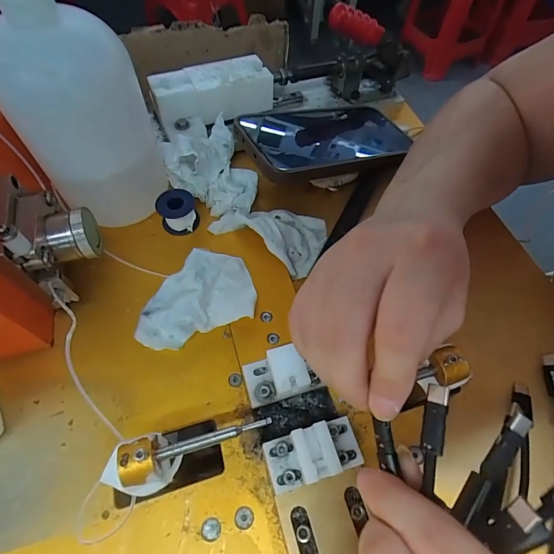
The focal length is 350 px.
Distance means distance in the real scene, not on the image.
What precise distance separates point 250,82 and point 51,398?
28.5 centimetres

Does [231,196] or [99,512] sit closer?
[99,512]

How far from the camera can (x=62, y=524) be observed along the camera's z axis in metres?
0.18

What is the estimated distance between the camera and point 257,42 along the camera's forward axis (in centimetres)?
36.2

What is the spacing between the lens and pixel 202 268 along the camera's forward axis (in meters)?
0.24

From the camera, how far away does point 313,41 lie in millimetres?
1633

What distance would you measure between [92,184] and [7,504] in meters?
0.19

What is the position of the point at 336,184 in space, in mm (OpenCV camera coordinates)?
(51, -79, 299)

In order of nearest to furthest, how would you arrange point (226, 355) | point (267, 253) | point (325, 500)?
point (325, 500) < point (226, 355) < point (267, 253)

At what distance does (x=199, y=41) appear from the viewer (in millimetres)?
348

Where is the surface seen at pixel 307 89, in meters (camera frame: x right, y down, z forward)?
(0.032, -0.197, 0.367)

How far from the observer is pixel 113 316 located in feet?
0.80

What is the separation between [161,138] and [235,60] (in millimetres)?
97

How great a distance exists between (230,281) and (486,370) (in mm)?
179

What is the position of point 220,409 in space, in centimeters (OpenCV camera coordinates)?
(-3.5, 8.2, 21.5)

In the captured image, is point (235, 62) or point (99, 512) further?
point (235, 62)

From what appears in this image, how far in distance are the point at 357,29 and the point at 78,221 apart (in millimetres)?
301

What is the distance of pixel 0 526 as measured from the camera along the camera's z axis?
0.602 ft

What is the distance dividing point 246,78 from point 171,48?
108 mm

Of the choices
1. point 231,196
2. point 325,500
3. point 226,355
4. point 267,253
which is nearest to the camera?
point 325,500

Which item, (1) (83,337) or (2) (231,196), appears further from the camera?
(2) (231,196)

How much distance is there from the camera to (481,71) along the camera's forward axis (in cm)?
171.0

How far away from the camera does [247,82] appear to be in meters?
0.30
